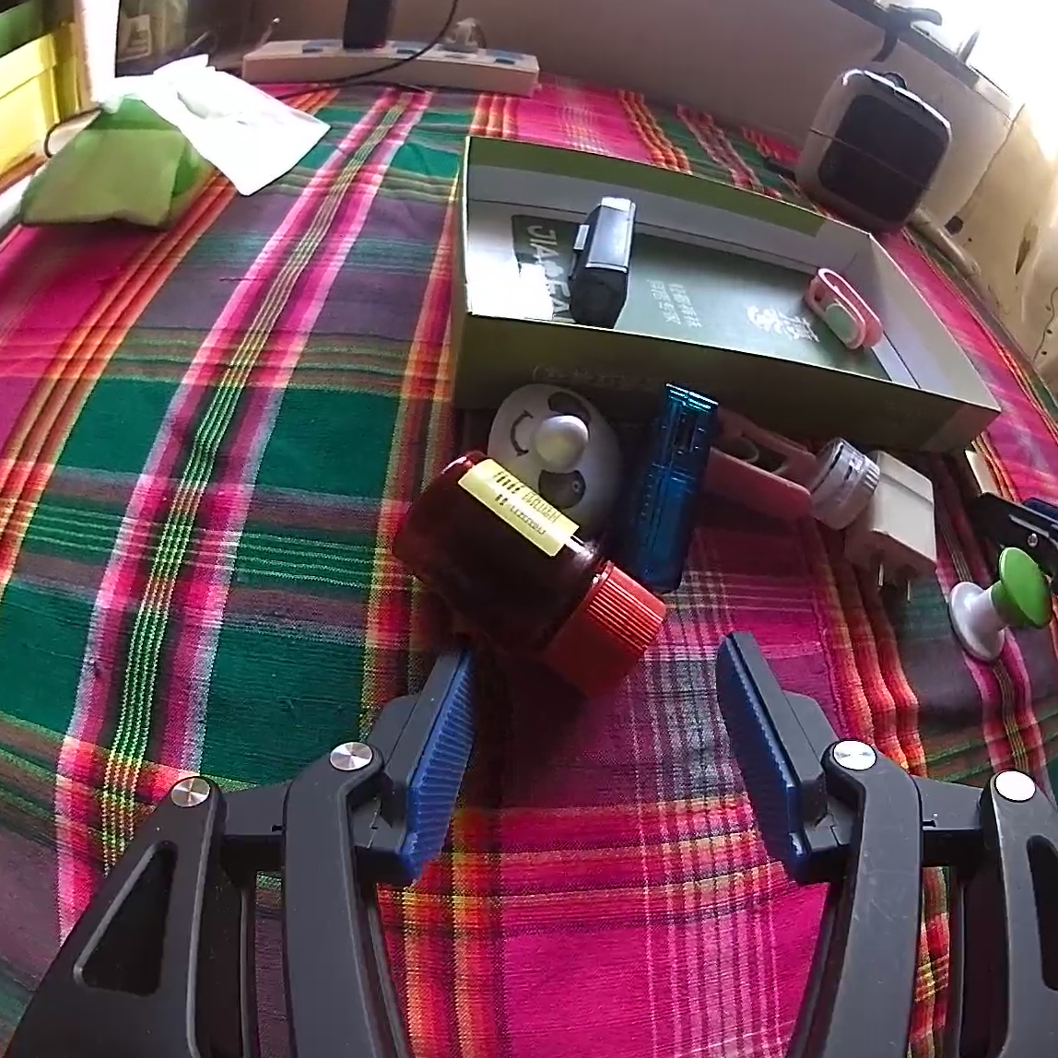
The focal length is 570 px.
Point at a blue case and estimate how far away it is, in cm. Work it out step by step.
Position in the image: (673, 487)
Edges: (637, 482), (697, 496)
Apparent size = √((697 − 637)² + (496 − 482)²) = 62 px
True size ≈ 1.5 cm
Distance = focal length × true size / apparent size = 570 × 1.5 / 62 = 13.8 cm
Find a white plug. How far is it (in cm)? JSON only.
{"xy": [899, 523], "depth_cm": 17.1}
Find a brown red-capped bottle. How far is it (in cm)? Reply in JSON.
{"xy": [516, 556], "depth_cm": 11.2}
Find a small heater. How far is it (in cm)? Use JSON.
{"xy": [875, 146], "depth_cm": 36.4}
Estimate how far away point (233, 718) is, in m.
0.101
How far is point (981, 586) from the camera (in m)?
0.197
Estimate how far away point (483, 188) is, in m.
0.239
